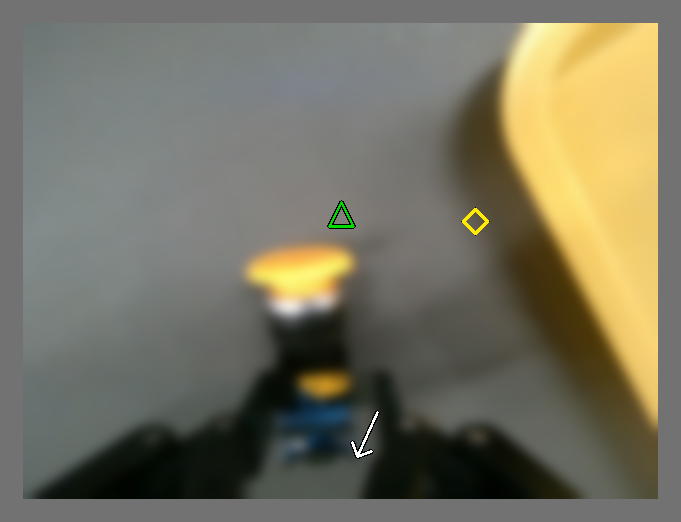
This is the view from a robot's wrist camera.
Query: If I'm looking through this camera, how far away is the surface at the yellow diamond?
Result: 15.9 centimetres.
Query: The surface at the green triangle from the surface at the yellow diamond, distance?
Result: 5.6 centimetres.
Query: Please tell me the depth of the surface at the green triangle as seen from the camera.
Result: 15.7 centimetres.
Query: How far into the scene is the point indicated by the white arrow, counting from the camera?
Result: 17.9 centimetres.
